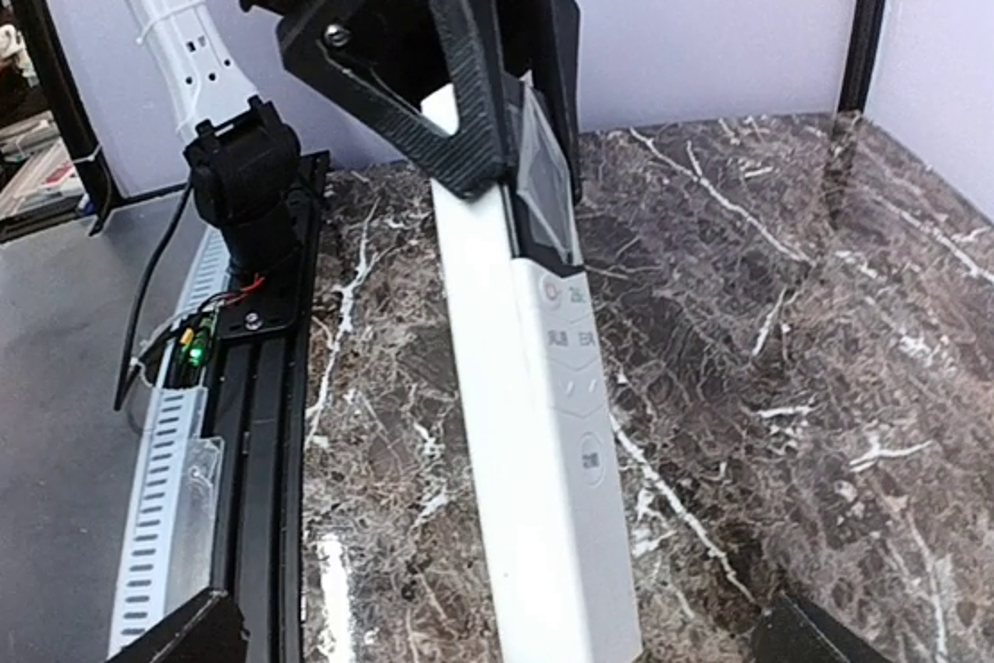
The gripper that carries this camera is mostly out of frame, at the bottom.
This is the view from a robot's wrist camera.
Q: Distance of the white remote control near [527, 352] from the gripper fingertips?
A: 5.9 centimeters away.
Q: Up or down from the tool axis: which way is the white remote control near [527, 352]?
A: Shift up.
